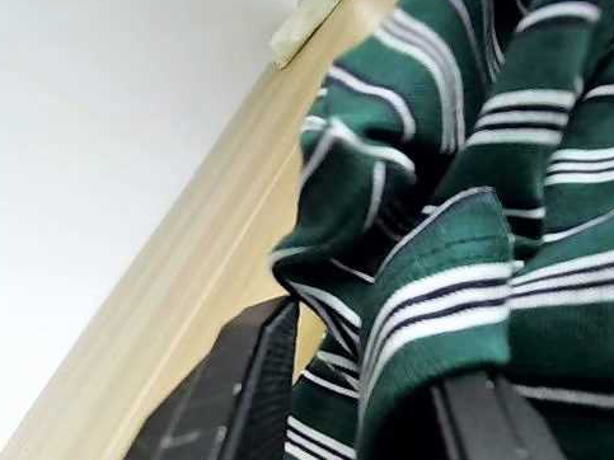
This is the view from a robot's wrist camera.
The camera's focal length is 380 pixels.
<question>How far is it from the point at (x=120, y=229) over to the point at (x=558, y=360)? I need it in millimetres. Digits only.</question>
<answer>612</answer>
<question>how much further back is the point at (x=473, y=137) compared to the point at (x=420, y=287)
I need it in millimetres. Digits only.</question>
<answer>21</answer>
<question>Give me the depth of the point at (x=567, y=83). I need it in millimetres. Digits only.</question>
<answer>82</answer>
